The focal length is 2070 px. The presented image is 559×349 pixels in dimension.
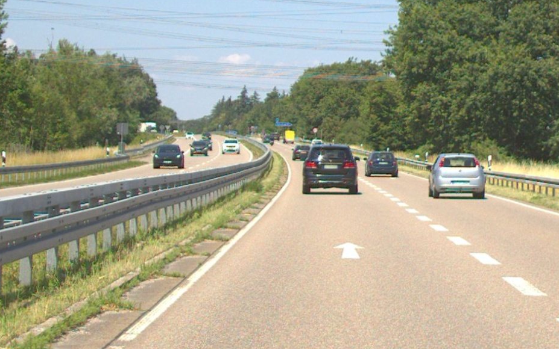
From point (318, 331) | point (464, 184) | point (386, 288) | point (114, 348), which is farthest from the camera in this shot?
point (464, 184)

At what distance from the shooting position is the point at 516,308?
20.0 meters

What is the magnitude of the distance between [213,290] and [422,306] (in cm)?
289

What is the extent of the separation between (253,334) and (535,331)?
2444mm

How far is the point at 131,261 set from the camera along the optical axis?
1022 inches

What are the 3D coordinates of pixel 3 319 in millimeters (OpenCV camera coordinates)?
(-2306, 1208, 17470)

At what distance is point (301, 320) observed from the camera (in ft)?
61.2

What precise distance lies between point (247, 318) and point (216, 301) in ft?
5.50

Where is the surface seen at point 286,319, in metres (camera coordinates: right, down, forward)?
(0.06, 1.30, 18.63)

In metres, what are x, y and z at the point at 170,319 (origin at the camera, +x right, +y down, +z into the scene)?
(-0.97, 1.29, 18.62)

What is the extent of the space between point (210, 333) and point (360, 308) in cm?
291

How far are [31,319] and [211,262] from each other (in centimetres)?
1064

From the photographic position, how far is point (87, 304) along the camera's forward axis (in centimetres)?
1871

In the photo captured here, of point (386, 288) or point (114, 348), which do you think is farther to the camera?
point (386, 288)

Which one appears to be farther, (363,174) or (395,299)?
(363,174)

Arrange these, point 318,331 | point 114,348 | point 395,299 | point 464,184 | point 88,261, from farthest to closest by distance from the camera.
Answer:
point 464,184, point 88,261, point 395,299, point 318,331, point 114,348

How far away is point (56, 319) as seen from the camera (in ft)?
55.2

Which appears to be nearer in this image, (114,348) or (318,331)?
(114,348)

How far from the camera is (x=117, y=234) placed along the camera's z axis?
28.0 m

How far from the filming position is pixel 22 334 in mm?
15409

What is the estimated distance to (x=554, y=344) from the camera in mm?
16409

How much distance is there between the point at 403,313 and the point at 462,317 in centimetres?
62

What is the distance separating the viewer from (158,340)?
16480mm
